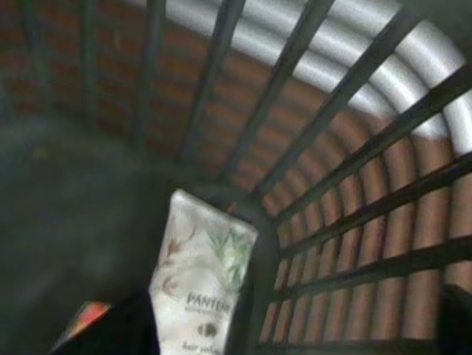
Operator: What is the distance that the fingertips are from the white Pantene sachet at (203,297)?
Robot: Close to 20.6 centimeters.
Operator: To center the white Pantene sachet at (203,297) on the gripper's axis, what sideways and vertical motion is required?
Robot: You'd move 6.1 centimeters to the left and 13.5 centimeters down.
